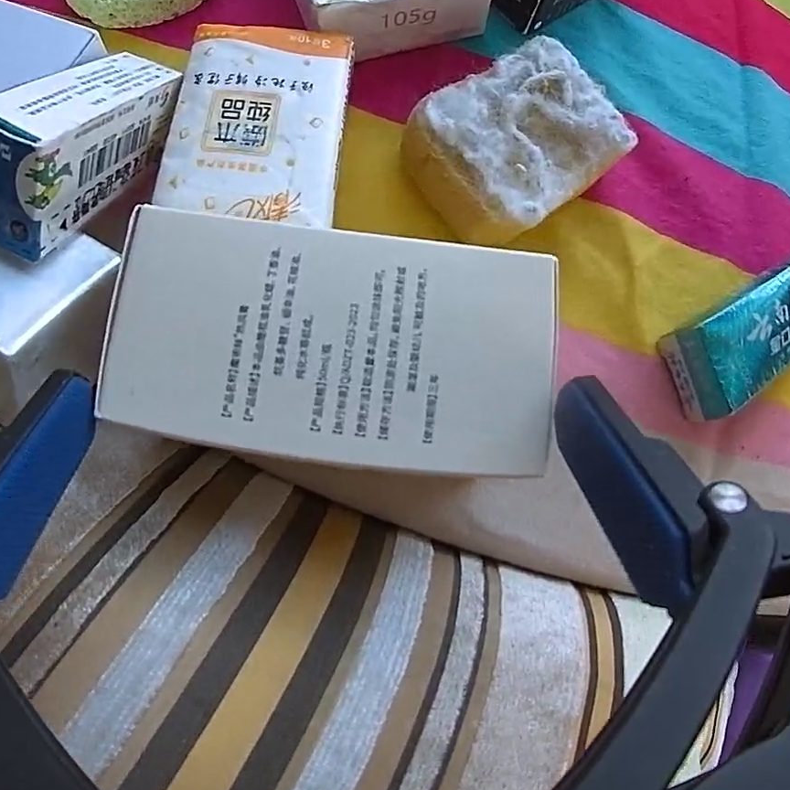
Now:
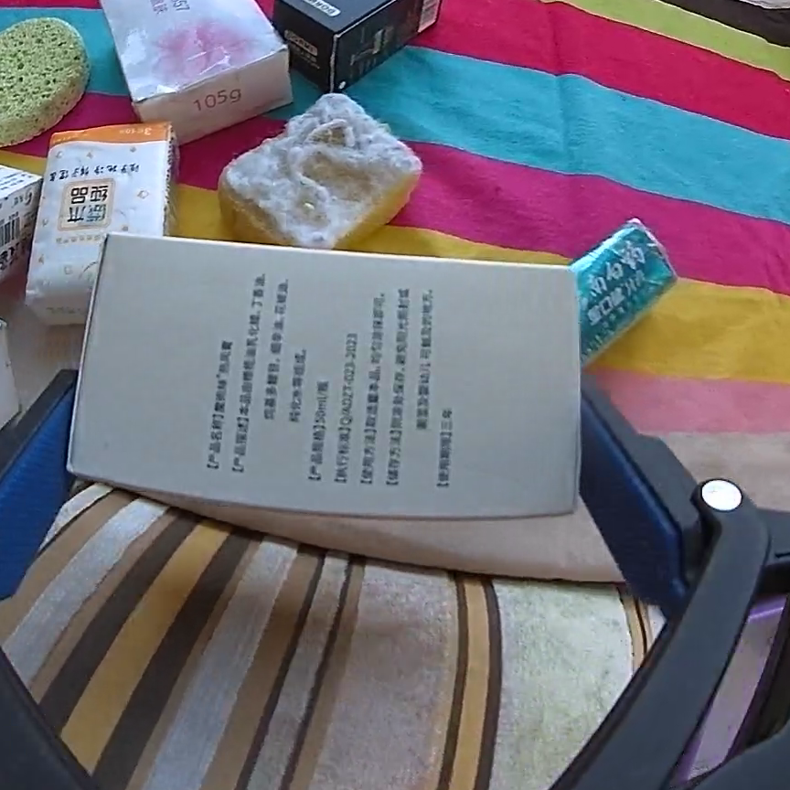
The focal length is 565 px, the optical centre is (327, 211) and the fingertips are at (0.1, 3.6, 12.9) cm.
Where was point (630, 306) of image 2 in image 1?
out of view
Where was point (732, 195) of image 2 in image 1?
out of view
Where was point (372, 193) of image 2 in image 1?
[585, 164]
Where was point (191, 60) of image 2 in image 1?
out of view
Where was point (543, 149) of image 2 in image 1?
[727, 143]
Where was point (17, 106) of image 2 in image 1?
out of view
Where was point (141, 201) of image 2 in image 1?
[313, 131]
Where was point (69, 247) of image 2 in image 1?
[213, 173]
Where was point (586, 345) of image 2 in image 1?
[764, 375]
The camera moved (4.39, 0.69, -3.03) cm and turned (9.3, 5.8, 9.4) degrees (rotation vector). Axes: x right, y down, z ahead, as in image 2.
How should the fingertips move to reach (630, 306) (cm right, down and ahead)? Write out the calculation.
Same point in image 1: out of view, so can't triangulate
Estimated depth ≈ 17.0 cm
Right of the camera ≈ 10.3 cm
Down from the camera ≈ 3.2 cm
From the fingertips = (right, down, depth) - fingertips = (10.3, 3.2, 17.0) - (0.1, 3.6, 12.9) = (10.2, -0.4, 4.1) cm
Would closing now pinch that exact spot? no
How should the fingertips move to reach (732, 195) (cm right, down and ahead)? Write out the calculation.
Same point in image 1: out of view, so can't triangulate
Estimated depth ≈ 22.8 cm
Right of the camera ≈ 20.2 cm
Down from the camera ≈ -0.8 cm
From the fingertips = (right, down, depth) - fingertips = (20.2, -0.8, 22.8) - (0.1, 3.6, 12.9) = (20.1, -4.4, 9.9) cm
Would closing now pinch that exact spot? no
